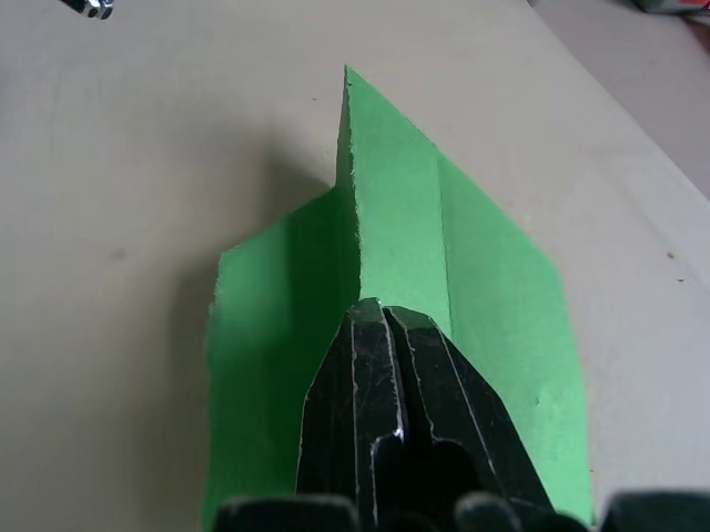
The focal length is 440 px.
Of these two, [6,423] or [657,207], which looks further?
[657,207]

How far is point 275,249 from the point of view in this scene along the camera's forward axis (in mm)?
142

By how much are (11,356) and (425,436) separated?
11.1 cm

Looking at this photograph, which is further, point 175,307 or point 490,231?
point 490,231

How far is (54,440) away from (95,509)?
0.77 inches

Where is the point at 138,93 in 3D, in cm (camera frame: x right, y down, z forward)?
(-8.8, -6.8, 17.3)

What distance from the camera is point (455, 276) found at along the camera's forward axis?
0.489 feet

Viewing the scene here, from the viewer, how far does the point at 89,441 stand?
0.346ft

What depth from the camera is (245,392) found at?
121 mm

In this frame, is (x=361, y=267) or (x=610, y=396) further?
(x=610, y=396)

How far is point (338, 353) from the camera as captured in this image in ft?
0.23

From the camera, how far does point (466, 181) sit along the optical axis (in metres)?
0.19

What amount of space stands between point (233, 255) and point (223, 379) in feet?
0.13

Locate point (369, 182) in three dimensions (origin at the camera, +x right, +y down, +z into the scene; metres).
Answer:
(0.004, -0.023, 0.123)

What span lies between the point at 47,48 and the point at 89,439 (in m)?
0.15

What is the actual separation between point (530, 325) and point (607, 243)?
84 mm

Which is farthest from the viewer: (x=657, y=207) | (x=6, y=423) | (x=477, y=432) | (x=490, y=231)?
(x=657, y=207)

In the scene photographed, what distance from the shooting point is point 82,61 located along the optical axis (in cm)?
17.2

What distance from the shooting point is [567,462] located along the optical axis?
0.440ft

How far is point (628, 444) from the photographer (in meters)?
0.15

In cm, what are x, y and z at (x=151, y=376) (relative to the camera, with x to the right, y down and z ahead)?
(-5.6, 3.1, 11.8)

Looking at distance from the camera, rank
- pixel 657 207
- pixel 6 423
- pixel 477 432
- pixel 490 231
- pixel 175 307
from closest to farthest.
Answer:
pixel 477 432, pixel 6 423, pixel 175 307, pixel 490 231, pixel 657 207

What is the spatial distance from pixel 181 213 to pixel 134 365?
0.06 meters
